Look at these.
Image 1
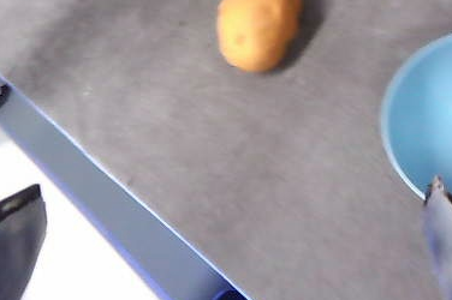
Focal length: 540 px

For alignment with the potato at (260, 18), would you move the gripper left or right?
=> Right.
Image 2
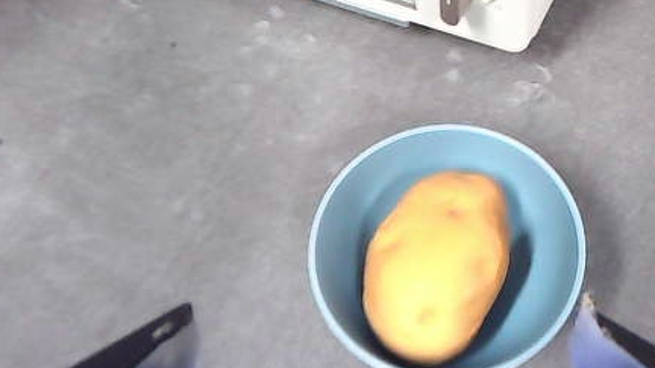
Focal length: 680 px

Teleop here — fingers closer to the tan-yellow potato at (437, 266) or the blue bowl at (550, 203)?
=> The tan-yellow potato.
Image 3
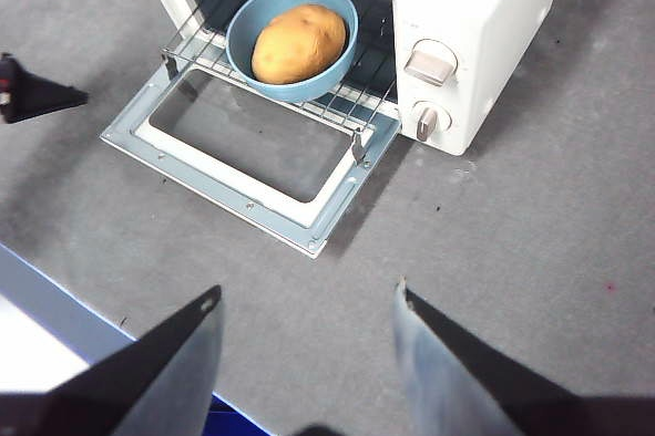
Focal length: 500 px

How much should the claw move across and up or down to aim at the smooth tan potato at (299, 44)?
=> 0.3 inches left; 1.7 inches up.
